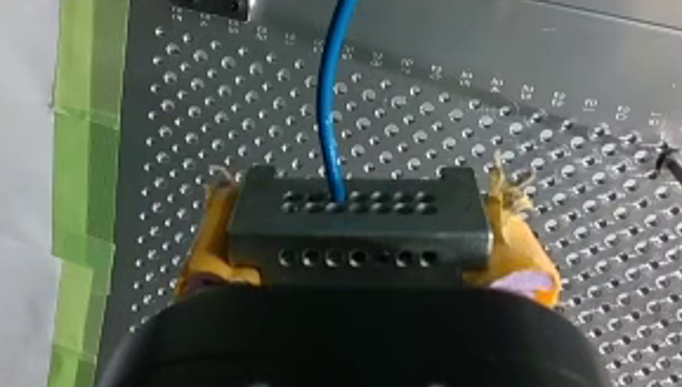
What's the range from the camera to the surface at column 357, row 41? Roughly is fine. Spell it out.
forty-six centimetres
Would you say the grey connector @ column 355, row 218 sits under 30 centimetres away from the camera?
yes
Is the surface at column 506, row 102 less than 30 centimetres from the camera?
no
Could you tell me how far apart the surface at column 595, row 79 and the grey connector @ column 355, row 218 really are? Roughly is fine. Spell it out.
thirty-seven centimetres
Depth to the surface at column 199, row 83, please. Roughly is fine. Spell it out.
fifty centimetres
